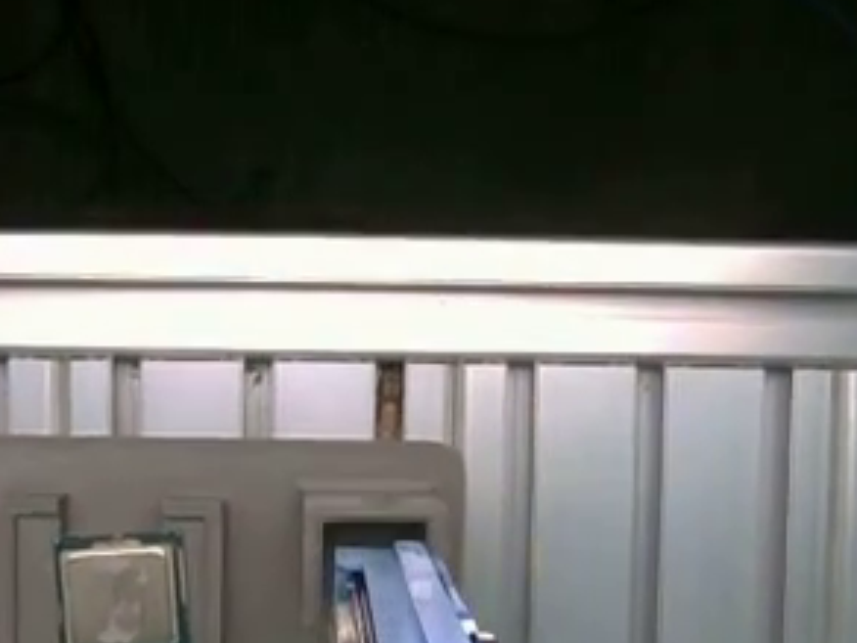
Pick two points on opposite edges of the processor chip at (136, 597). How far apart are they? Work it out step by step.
Physical span ≈ 3.5 cm
Endpoints: (62, 601), (182, 596)
Span in pixels = √((182 − 62)² + (601 − 596)²) = 120 px
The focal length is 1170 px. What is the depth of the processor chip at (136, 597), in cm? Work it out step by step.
Distance = focal length × physical span / span in pixels = 1170 × 3.5 / 120 = 34.1 cm
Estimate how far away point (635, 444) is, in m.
0.356
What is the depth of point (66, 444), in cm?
34.4
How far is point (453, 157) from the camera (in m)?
1.162
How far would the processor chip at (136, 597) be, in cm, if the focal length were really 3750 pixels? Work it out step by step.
Distance = focal length × physical span / span in pixels = 3750 × 3.5 / 120 = 109.4 cm
